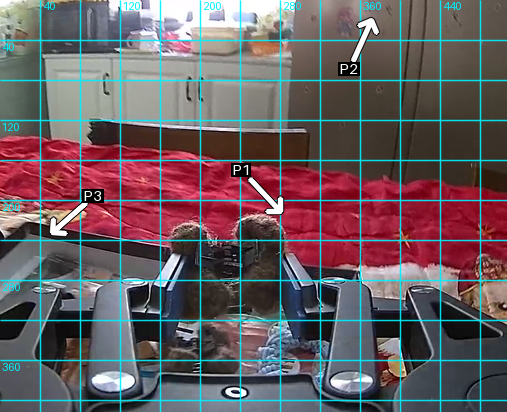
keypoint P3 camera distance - 36.0 cm
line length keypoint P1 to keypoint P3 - 26.7 cm
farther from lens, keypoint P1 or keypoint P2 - keypoint P2
